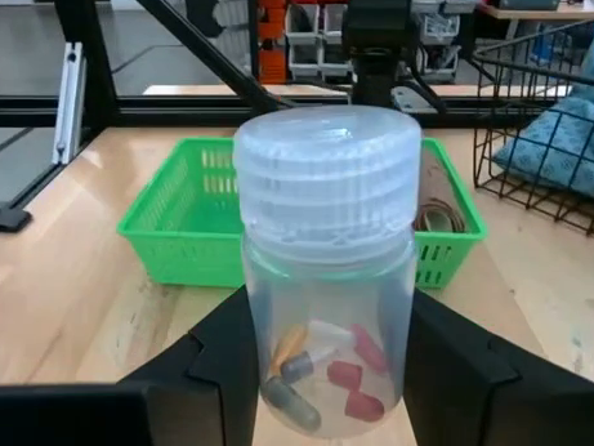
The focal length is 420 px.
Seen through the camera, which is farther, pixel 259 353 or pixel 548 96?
pixel 548 96

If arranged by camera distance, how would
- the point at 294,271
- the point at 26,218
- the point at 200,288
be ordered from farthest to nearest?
the point at 26,218 → the point at 200,288 → the point at 294,271

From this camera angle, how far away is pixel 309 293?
0.239 ft

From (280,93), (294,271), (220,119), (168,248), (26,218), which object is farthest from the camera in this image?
(280,93)

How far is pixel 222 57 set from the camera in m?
0.50

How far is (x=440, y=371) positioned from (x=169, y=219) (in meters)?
0.28

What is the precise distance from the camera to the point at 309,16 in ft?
6.71

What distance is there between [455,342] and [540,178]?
37.5 centimetres

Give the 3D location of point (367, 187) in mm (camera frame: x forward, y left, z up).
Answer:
(64, -11, 5)

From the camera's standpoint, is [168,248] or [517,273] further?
[517,273]

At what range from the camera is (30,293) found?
288 mm

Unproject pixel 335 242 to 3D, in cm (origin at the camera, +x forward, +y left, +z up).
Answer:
(6.7, -0.6, -0.3)

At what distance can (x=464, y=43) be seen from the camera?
6.234ft

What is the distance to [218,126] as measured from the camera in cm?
53.6

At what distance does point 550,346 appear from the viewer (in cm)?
25.3

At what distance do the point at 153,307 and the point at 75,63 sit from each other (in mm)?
358

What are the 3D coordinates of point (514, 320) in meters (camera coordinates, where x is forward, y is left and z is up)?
(0.270, -0.140, -0.063)

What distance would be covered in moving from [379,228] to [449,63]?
83.70 inches

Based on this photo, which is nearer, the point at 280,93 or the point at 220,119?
the point at 220,119

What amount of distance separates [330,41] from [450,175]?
1944 millimetres

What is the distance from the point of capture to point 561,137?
38.8cm

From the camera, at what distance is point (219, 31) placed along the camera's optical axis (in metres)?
2.44

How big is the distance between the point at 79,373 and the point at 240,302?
196 millimetres
